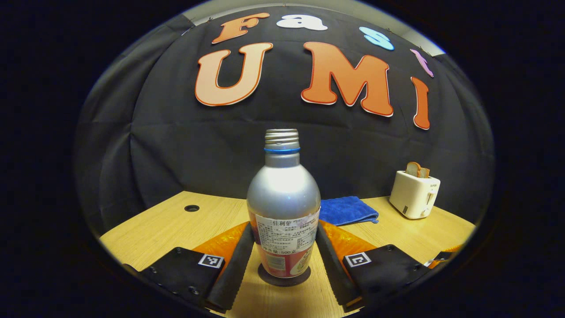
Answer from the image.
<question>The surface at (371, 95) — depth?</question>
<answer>about 371 millimetres</answer>
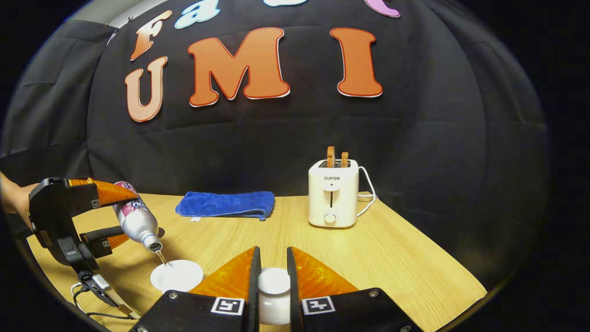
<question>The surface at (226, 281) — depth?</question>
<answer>about 88 millimetres</answer>
